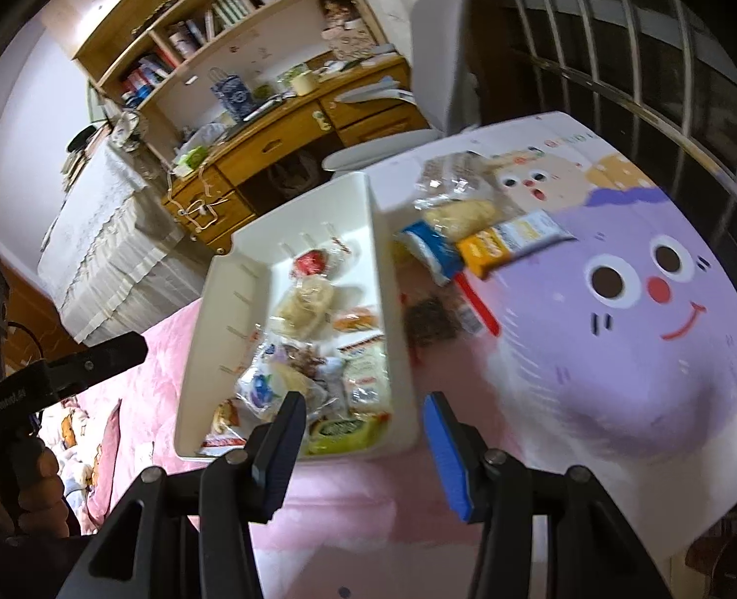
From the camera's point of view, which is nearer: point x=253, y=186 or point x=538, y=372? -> Point x=538, y=372
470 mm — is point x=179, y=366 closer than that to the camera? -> No
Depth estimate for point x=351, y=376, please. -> Approximately 281 mm
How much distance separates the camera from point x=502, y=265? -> Approximately 296 mm
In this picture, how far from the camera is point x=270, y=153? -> Approximately 1045 mm
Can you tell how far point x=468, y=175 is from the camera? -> Approximately 321 mm
